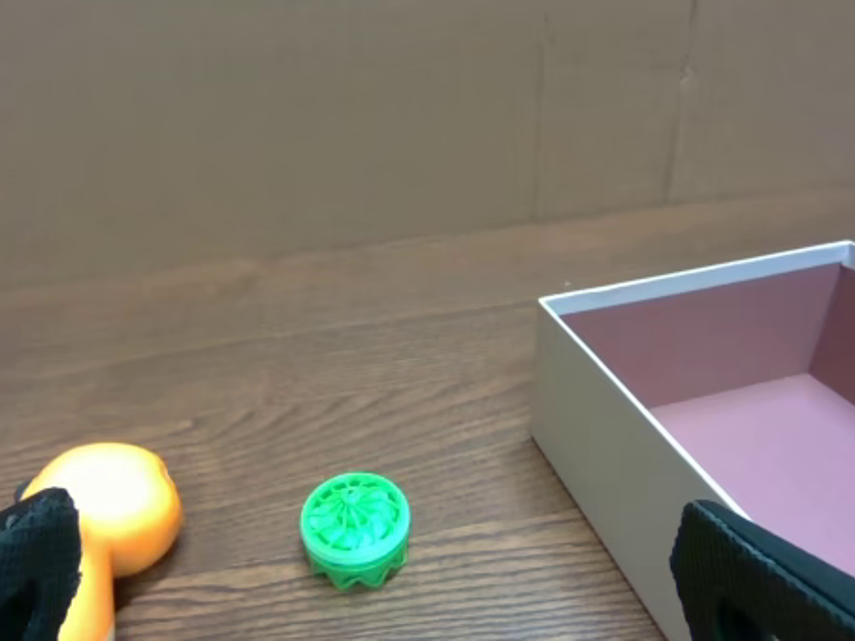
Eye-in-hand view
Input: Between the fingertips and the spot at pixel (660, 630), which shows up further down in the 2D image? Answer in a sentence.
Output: The spot at pixel (660, 630) is further down in the 2D image.
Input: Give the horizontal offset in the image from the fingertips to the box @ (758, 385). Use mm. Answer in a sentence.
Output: The left-right offset of the box @ (758, 385) with respect to the end effector is 231 mm to the right.
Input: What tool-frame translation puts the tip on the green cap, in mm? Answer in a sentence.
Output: Reaching the green cap means the fingers travel 12 mm to the left, 140 mm down and 137 mm forward.
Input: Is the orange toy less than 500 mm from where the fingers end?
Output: yes
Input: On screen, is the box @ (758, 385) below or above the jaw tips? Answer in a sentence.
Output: The box @ (758, 385) appears above the jaw tips in the photo.
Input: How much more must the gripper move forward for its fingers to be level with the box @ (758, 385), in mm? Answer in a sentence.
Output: The forward offset of the box @ (758, 385) from the gripper's fingertips along the gripper's axis is 243 mm.
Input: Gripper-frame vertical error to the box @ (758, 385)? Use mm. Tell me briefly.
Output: Move 138 mm down.
